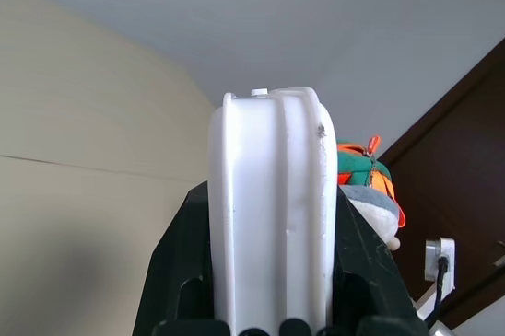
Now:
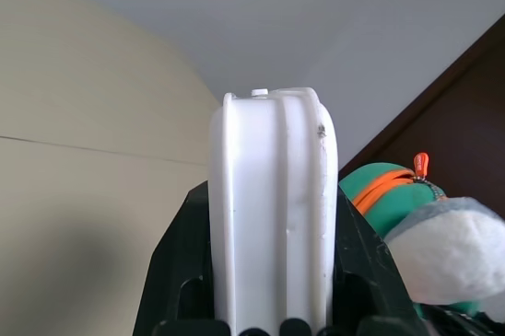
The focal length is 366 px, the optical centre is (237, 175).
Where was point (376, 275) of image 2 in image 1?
on the gripper
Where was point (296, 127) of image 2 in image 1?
moved
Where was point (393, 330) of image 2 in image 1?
on the gripper
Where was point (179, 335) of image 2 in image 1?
on the gripper
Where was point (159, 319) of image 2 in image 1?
on the gripper
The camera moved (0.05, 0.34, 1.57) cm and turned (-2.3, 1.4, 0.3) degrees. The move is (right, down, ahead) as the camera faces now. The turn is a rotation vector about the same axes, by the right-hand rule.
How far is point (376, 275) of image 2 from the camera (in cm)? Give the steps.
In image 1: it moves with the camera, so can't triangulate
Estimated depth ~ 7.5 cm
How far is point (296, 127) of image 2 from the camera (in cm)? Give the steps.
In image 1: it moved, so can't triangulate
Estimated depth ~ 7.8 cm
